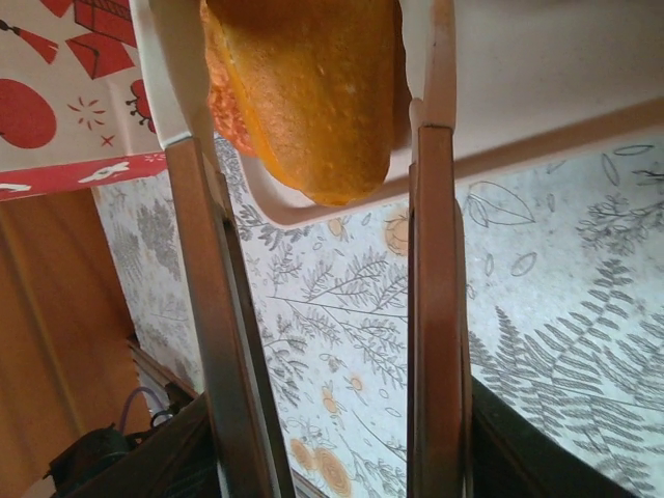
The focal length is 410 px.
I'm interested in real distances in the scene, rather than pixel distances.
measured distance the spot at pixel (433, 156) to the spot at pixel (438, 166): 0.1 inches
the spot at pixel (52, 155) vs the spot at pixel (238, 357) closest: the spot at pixel (238, 357)
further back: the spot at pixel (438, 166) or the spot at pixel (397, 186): the spot at pixel (397, 186)
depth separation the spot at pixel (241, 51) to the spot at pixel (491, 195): 1.0 inches
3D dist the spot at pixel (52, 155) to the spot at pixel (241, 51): 7.4 inches
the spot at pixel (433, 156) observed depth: 3.1 inches
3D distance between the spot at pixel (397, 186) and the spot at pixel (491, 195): 1.6 inches
